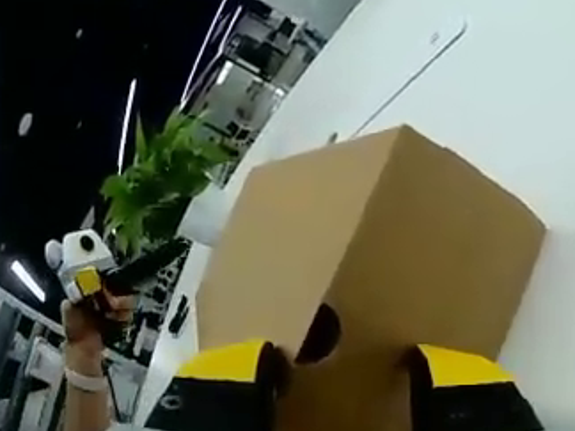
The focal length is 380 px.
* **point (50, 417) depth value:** 188.7 cm
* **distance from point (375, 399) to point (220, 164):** 77.6 cm
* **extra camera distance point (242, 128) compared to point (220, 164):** 434.3 cm
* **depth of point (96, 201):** 483.1 cm
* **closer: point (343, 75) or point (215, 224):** Point (343, 75)
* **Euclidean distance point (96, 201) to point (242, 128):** 237.0 cm
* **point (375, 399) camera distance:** 11.7 cm
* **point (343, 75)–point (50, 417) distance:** 271.8 cm
